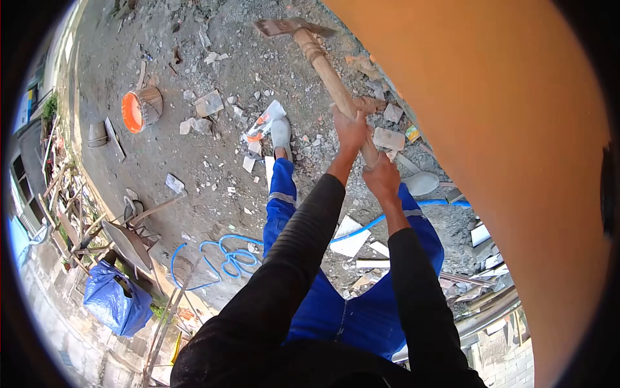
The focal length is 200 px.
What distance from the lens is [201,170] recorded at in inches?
51.28

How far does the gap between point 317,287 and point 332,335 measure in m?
0.146

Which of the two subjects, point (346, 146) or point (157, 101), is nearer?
point (346, 146)

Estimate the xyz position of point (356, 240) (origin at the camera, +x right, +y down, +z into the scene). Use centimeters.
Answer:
(30.3, 33.9, 134.5)

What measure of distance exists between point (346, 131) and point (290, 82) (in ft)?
1.851

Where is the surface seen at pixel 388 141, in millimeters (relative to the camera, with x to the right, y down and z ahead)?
(325, -221, 803)

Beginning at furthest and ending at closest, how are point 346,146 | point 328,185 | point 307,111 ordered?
point 307,111 → point 346,146 → point 328,185

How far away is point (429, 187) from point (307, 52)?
2.434 ft

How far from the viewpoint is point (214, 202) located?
1.479 meters

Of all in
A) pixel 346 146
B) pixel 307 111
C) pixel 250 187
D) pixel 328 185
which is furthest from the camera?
pixel 250 187

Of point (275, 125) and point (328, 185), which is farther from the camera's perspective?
point (275, 125)

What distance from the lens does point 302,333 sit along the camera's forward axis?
410mm

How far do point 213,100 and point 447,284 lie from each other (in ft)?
7.292

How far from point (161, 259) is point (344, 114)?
3.991 meters

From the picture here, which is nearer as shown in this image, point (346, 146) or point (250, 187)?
point (346, 146)

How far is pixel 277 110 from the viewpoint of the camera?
3.040 ft

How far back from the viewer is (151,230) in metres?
2.137

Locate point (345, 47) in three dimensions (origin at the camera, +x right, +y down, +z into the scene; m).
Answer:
(0.135, -0.608, 0.666)

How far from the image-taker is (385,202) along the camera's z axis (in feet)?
1.380

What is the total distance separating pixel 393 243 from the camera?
385 millimetres

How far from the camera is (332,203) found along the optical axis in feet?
1.262

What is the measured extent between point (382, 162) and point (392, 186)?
65 millimetres

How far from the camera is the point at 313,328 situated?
0.425 m
